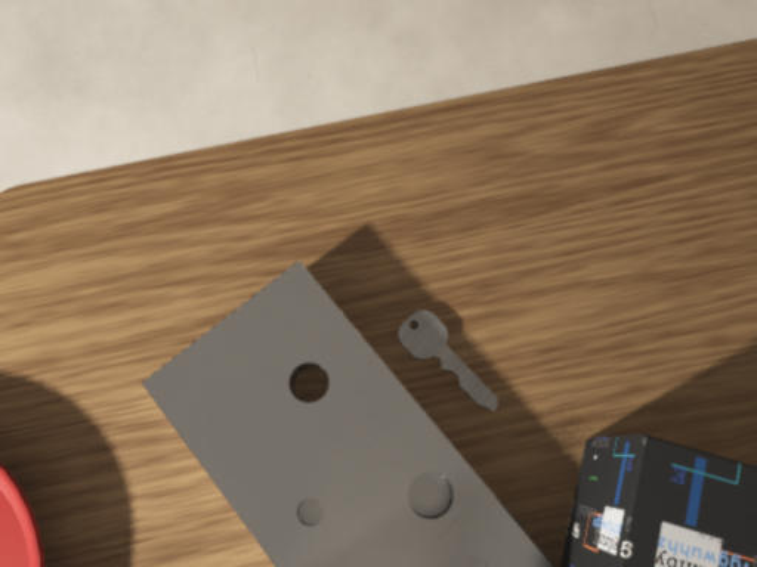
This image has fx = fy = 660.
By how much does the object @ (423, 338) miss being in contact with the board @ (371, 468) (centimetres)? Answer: 1.2
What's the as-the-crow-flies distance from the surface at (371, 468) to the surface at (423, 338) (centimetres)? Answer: 5.9
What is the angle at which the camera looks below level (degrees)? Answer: 75
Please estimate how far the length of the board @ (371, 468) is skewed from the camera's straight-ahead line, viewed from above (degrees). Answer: 37
